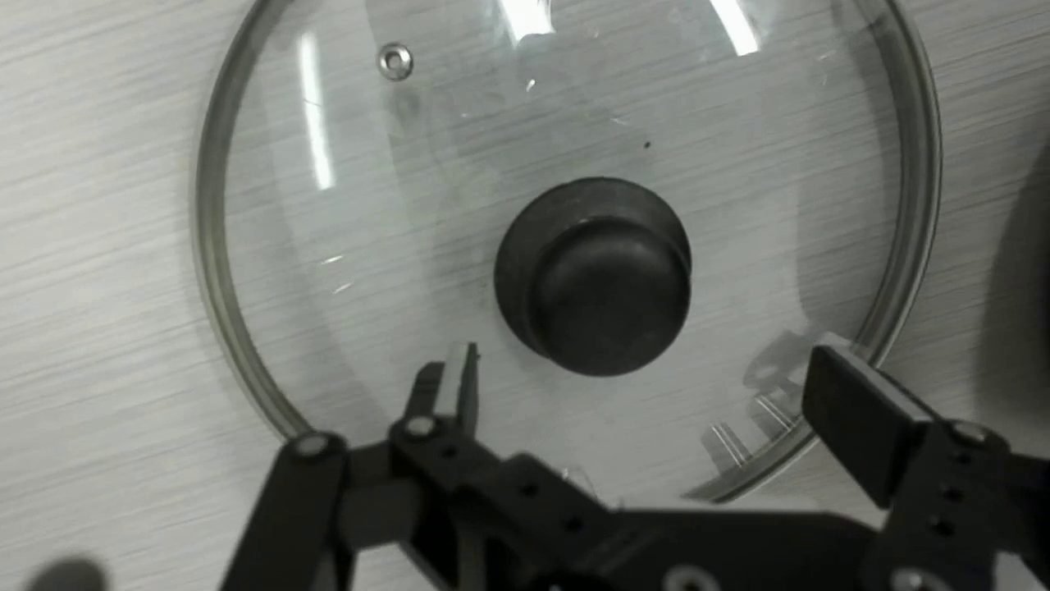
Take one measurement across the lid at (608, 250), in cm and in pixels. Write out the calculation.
Physical size ≈ 24.8 cm
Opposite edges: (198, 250), (928, 250)
Size in pixels = 928 - 198 = 730 px
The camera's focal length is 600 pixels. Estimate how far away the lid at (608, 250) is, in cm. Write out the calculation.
Distance from the camera = focal length · physical size / size in pixels = 600 · 24.8 / 730 = 20.4 cm
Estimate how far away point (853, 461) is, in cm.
13.9
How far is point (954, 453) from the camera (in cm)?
10.9
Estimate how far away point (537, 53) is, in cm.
19.1
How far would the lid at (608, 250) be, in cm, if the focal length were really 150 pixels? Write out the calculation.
Distance from the camera = focal length · physical size / size in pixels = 150 · 24.8 / 730 = 5.1 cm
